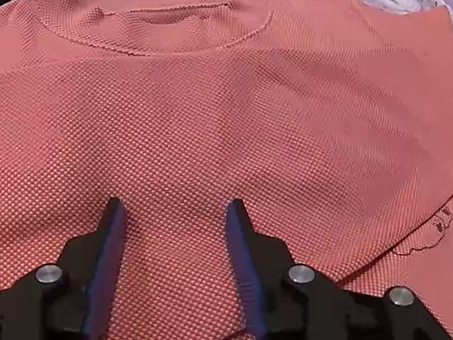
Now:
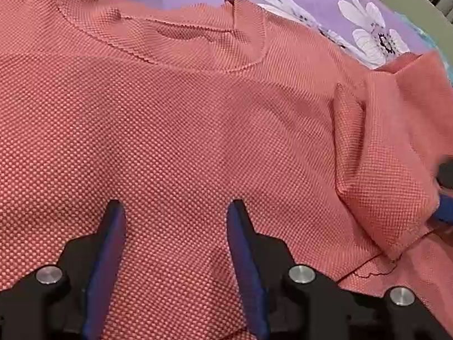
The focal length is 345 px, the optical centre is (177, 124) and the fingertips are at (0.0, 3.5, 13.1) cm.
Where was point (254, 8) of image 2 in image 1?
out of view
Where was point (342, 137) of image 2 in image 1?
[369, 96]
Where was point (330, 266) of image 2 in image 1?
[359, 246]
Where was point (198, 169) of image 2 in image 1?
[192, 156]
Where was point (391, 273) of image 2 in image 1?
[438, 246]
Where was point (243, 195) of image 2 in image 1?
[247, 180]
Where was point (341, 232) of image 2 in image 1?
[374, 204]
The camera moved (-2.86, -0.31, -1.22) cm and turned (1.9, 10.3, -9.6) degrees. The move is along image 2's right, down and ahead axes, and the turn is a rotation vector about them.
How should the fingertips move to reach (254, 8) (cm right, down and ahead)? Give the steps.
Match in image 1: out of view, so can't triangulate
Depth by eye ≈ 24.2 cm
Right of the camera ≈ 5.7 cm
Down from the camera ≈ -8.6 cm
Offset = (right, down, depth) - fingertips = (5.7, -8.6, 24.2) - (0.0, 3.5, 13.1) = (5.7, -12.1, 11.1) cm
Between the fingers? no
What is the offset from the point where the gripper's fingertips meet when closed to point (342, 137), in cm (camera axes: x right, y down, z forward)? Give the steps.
Match in image 1: (369, 96)
Lens distortion: large, but it has little effect on this depth
Without the rotation = (369, 96) rotated by (-1.9, -10.3, 9.6) degrees = (295, 134)
Parallax in x = 295 - 342 = -47 px
Pixels from centre = 295 - 177 = 118 px
Depth = (focal length × move right - pixels from centre × move ahead) / parallax = (345 × (-2.86) - 118 × (-1.22)) / (-47) = (-986.7 - (-143.96)) / (-47) = -842.74 / (-47) = 17.9 cm
Right of the camera ≈ 9.4 cm
Down from the camera ≈ 0.8 cm
Offset = (right, down, depth) - fingertips = (9.4, 0.8, 17.9) - (0.0, 3.5, 13.1) = (9.4, -2.7, 4.8) cm
Between the fingers? no
